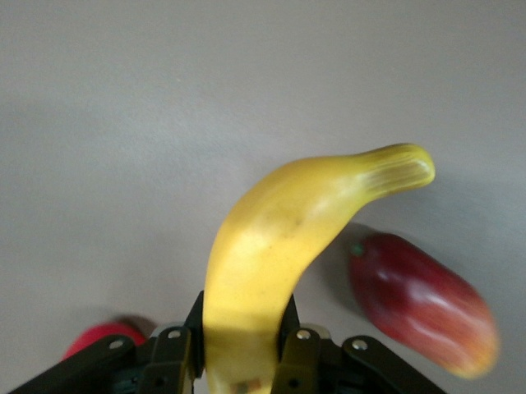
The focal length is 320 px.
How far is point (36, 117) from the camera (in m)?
0.274
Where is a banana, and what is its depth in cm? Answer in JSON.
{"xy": [279, 229], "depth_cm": 11.9}
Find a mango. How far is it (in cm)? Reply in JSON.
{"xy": [424, 304], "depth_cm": 20.0}
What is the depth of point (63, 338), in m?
0.293
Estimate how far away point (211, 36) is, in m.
0.252
